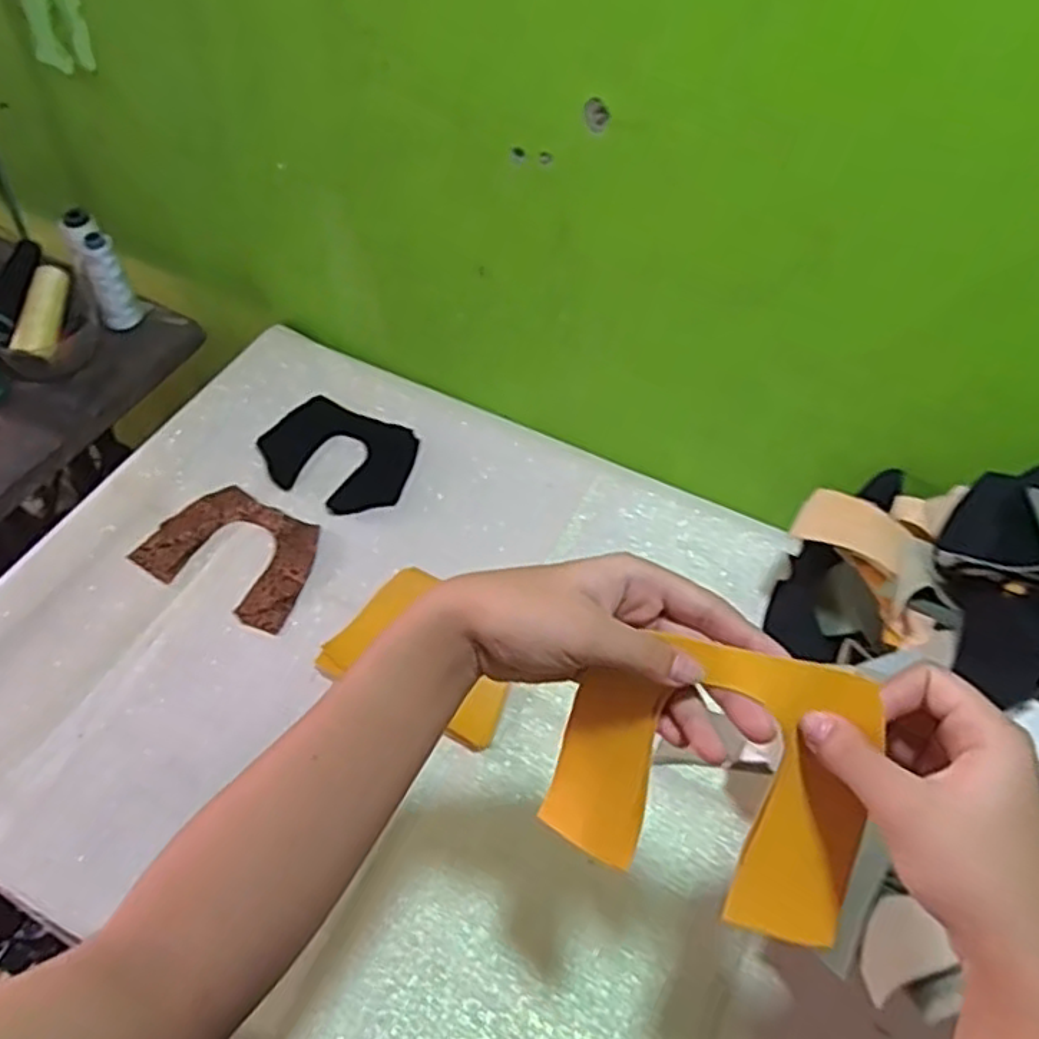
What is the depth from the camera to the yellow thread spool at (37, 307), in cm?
92.5
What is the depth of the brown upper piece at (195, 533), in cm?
79.0
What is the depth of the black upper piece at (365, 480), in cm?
85.9
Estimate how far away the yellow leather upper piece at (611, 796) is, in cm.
36.8
